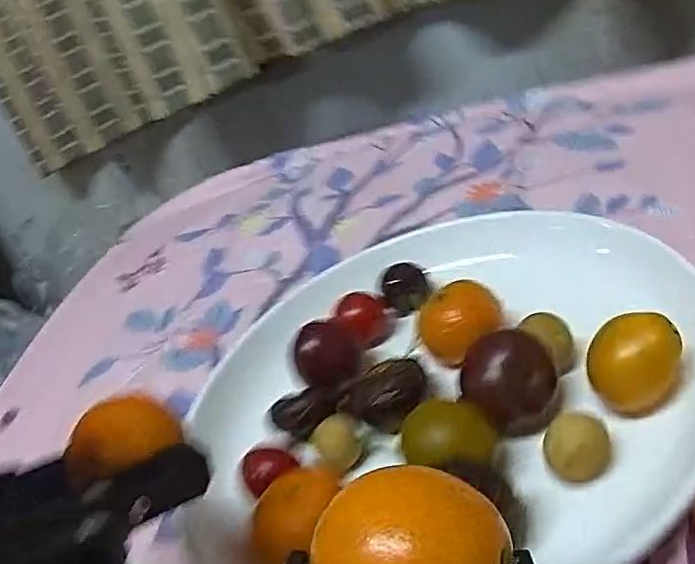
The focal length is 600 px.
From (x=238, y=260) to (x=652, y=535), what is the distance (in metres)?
0.42

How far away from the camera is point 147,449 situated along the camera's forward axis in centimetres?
17.6

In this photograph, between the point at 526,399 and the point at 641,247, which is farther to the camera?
the point at 641,247

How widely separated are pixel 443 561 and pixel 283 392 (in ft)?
0.77

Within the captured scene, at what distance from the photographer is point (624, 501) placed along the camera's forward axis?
185 millimetres

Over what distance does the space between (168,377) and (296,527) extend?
0.24 metres

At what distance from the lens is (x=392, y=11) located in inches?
34.27

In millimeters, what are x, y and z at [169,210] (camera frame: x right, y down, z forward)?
(-217, -94, 714)

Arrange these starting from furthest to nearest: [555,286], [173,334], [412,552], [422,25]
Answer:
[422,25] > [173,334] > [555,286] > [412,552]

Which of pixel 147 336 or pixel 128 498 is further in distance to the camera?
pixel 147 336

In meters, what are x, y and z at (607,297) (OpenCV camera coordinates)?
(0.126, 0.004, 0.274)

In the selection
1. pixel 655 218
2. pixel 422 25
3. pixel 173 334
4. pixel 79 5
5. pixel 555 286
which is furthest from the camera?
pixel 79 5

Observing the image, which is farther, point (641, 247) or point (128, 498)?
point (641, 247)

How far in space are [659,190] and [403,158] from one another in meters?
0.24

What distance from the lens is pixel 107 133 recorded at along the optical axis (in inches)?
44.12

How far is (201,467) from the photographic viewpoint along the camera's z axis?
181 mm

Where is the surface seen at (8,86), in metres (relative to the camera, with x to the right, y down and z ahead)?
(-0.748, -0.473, 1.134)

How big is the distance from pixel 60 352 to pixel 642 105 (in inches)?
22.45

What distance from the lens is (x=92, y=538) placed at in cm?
10.9

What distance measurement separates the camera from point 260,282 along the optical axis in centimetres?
46.2

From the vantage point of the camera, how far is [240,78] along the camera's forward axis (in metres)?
0.88

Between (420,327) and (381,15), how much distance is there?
2.332 feet

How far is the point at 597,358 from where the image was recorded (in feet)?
0.70
